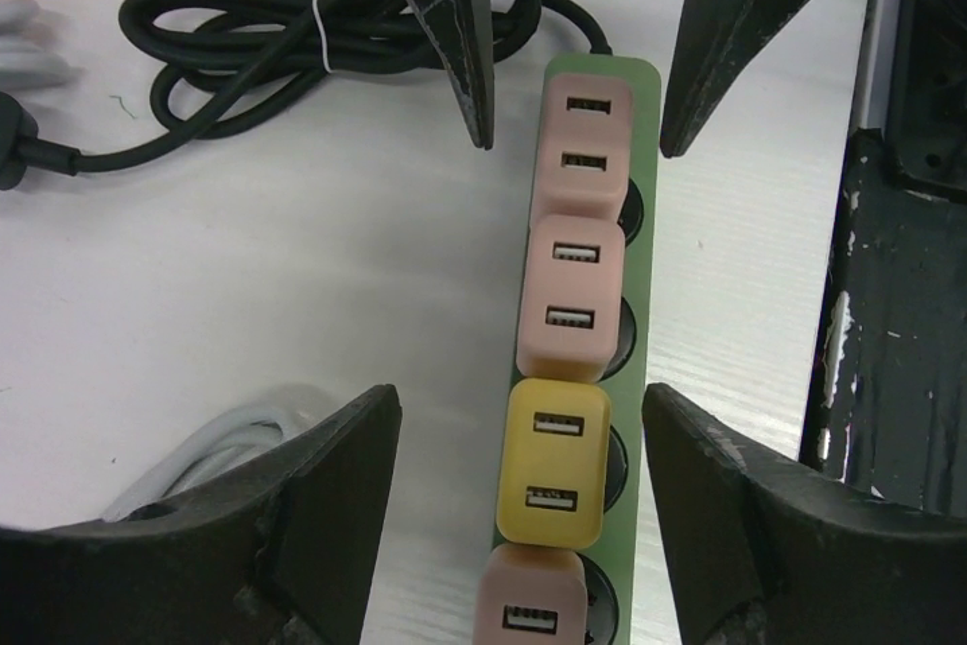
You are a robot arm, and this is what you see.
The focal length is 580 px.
check: width of the yellow plug @ (555, 443) < 5 centimetres? True or false?
True

Tell me how long the yellow plug @ (555, 443) is, end to end. Report lengths in cm.
Roughly 4 centimetres

Find the distance between the yellow plug @ (555, 443) and the camera. Report lengths in cm.
Roughly 14 centimetres

